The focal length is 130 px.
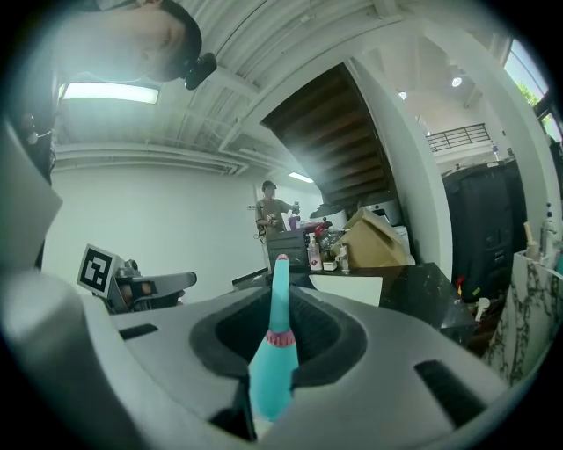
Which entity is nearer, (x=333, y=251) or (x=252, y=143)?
(x=333, y=251)

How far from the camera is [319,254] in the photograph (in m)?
0.871

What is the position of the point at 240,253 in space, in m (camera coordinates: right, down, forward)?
(-0.788, 0.596, 2.496)

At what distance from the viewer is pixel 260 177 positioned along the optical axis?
3.181 metres

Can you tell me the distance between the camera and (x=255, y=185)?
302.2 cm

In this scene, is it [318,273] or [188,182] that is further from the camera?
[188,182]

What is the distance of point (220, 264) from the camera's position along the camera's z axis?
2180mm

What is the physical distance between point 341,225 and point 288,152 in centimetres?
175.1

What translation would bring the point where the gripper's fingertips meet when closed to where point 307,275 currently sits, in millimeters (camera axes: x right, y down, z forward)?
(176, 282, 697)

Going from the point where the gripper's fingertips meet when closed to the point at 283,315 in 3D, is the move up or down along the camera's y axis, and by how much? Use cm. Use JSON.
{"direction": "down", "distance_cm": 2.7}

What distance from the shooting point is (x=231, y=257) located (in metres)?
2.358

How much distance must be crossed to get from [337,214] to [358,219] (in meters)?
0.574

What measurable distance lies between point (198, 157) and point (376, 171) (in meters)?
2.988

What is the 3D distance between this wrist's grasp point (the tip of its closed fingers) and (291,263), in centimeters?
117.8

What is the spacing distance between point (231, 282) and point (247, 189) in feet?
6.435

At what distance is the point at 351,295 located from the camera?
50.1 cm

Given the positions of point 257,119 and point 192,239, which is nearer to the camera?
point 257,119

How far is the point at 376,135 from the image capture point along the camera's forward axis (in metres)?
1.461

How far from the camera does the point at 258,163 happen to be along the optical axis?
2634 millimetres

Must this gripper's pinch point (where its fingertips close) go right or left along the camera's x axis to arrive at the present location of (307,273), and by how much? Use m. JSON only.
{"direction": "right", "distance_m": 0.179}

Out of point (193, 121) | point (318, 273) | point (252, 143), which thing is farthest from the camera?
point (252, 143)

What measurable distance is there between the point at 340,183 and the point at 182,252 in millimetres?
3011

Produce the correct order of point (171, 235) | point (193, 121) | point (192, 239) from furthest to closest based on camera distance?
point (192, 239) > point (171, 235) > point (193, 121)

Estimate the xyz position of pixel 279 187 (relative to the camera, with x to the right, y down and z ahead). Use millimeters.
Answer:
(-46, -995, 3641)

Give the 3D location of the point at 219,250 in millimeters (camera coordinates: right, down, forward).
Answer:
(-1095, 481, 2219)

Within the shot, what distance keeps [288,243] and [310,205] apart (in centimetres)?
367.4

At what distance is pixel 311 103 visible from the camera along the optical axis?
1.327m
